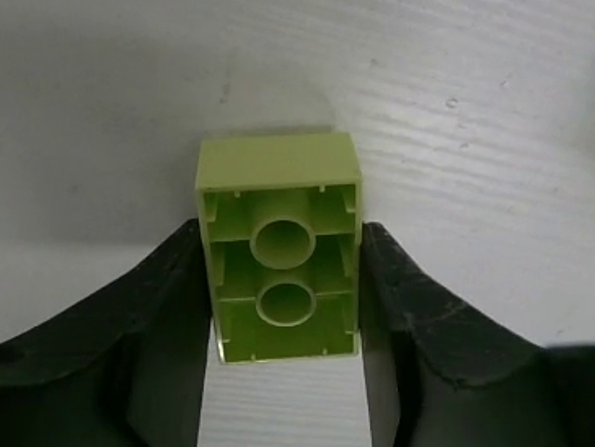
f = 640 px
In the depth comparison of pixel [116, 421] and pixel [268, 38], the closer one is pixel [116, 421].
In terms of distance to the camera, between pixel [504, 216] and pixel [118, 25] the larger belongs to pixel [504, 216].
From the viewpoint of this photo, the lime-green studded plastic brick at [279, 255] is 13.4 cm away.
